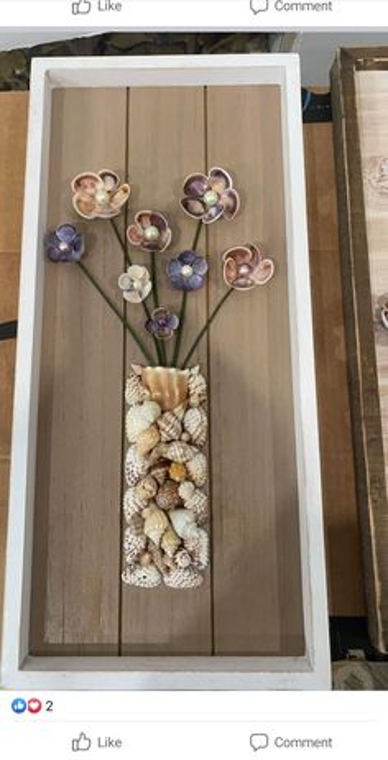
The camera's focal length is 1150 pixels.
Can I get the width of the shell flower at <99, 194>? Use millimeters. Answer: Best guess: 50 mm.
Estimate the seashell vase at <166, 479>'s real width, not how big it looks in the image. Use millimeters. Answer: 69 mm wide.
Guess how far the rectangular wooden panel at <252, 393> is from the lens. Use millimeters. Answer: The depth is 1013 mm.
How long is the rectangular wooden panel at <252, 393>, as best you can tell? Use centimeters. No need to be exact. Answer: My estimate is 49 cm.
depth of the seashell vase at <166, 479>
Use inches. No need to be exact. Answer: Depth: 39 in.
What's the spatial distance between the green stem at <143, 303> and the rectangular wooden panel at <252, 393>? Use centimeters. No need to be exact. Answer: Roughly 13 cm.
